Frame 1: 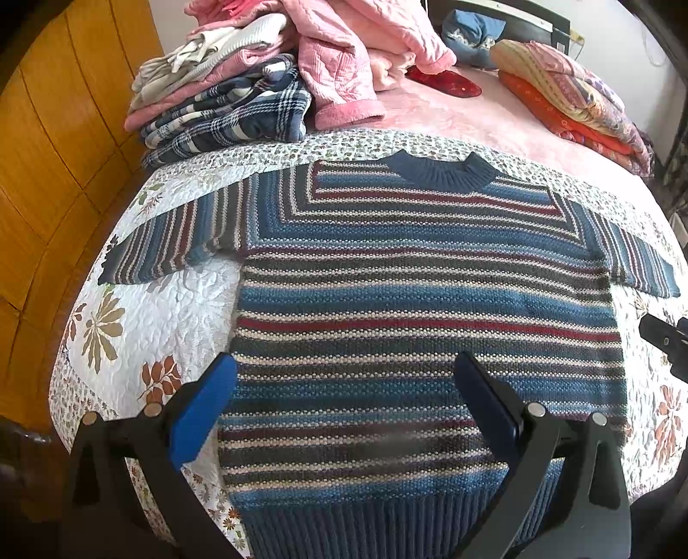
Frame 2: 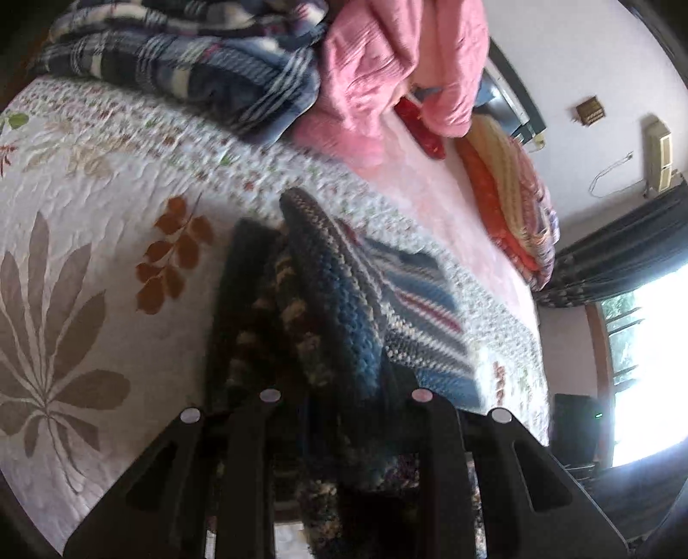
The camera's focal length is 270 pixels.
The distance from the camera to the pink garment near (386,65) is 28.1 cm.
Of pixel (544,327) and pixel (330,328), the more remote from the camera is pixel (544,327).
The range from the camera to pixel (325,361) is 10.0 cm.
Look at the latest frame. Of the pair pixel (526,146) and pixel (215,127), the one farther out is pixel (526,146).
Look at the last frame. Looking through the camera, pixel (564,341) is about 191.9 cm away.
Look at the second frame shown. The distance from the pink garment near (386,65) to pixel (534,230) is 67.8 cm.
